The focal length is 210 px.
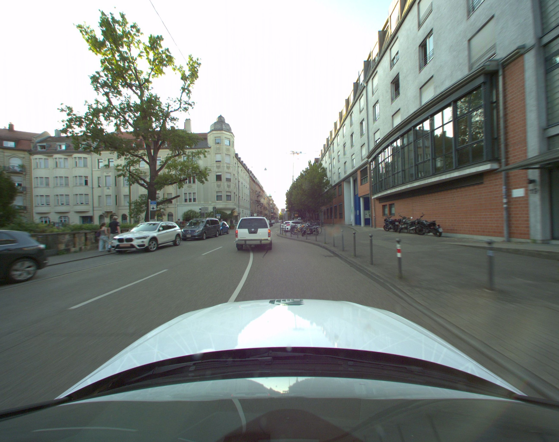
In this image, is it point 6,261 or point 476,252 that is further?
point 476,252

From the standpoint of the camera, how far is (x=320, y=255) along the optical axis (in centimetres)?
926

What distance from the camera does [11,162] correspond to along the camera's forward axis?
39.7 m

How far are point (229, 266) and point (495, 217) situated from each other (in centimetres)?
1135

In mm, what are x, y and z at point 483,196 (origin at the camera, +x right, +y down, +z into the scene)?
(9169, -1059, 9565)

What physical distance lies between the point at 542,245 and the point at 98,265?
49.6ft

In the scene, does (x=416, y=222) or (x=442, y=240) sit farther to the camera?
(x=416, y=222)

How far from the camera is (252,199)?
70052mm

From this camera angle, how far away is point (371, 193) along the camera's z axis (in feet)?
72.1

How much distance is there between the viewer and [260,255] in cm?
931

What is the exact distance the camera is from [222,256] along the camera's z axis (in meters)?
9.38

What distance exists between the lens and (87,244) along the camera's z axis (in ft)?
37.7

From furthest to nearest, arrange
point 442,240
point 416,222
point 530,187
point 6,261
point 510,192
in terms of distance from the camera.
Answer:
point 416,222 → point 442,240 → point 510,192 → point 530,187 → point 6,261

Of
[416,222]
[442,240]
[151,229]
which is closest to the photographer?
[442,240]

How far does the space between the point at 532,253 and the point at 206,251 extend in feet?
39.7

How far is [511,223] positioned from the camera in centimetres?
844

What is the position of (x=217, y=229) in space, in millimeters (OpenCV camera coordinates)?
(-6479, 892, 20414)

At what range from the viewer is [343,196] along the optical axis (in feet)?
108

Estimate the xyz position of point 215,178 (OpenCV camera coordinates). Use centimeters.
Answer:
(-1279, -779, 3964)

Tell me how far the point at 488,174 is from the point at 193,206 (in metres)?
40.8

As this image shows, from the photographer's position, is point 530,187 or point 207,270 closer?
point 207,270

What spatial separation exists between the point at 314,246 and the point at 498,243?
784cm

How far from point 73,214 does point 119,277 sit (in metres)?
50.2
